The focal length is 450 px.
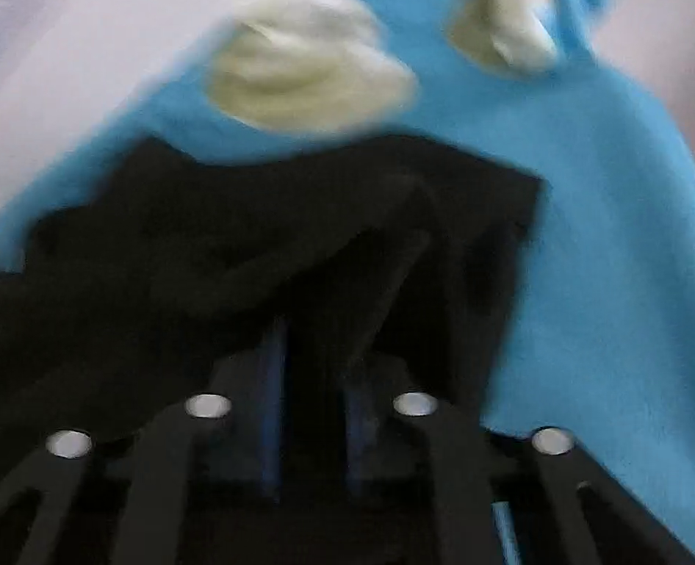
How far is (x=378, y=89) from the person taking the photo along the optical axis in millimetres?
230

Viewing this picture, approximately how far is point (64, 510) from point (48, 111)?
11.62 inches

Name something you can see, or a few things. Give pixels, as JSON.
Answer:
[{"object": "coat", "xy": [274, 239]}]

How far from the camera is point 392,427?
87mm

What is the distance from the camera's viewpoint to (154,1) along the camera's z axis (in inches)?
7.71

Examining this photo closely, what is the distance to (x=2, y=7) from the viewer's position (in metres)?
0.173

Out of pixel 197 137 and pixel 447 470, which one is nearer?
pixel 447 470

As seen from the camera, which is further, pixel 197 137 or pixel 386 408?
pixel 197 137

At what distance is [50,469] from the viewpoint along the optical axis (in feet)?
0.212

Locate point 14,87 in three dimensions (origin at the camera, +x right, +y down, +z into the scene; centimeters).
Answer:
(-22.6, -12.5, 22.6)

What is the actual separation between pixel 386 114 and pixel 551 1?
115mm

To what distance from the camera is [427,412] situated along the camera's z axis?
8.7 centimetres

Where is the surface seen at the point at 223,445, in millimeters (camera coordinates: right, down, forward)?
(-23, 32, 82)

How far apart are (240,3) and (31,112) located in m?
0.177

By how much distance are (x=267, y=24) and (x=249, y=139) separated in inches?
2.76

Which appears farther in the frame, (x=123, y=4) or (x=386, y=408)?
(x=123, y=4)

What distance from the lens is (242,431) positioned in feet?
0.280

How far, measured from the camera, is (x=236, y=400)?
0.093m
